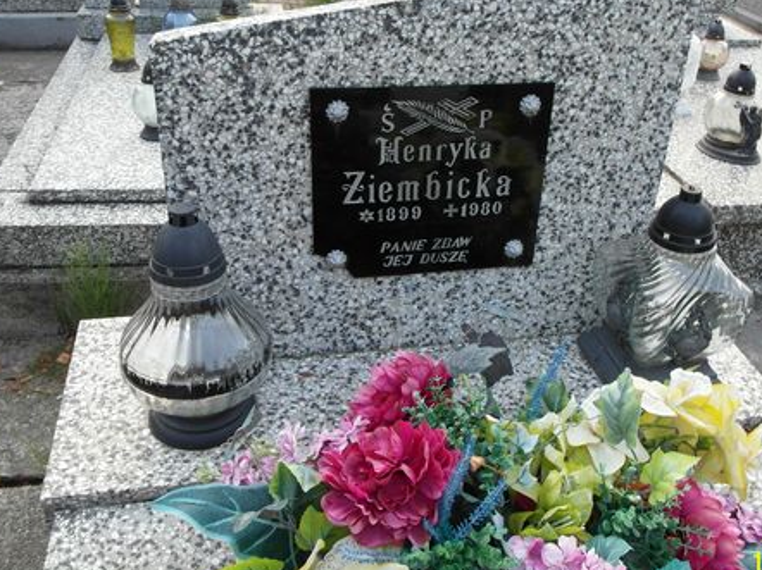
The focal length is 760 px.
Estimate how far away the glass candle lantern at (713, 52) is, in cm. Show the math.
Endpoints: (717, 18), (712, 79)
Real span: about 24.8 cm
Span in the image = sqrt((717 - 712)^2 + (79 - 18)^2) = 61 px
Distance = focal length * real span / span in the image = 760 * 24.8 / 61 = 309.0 cm
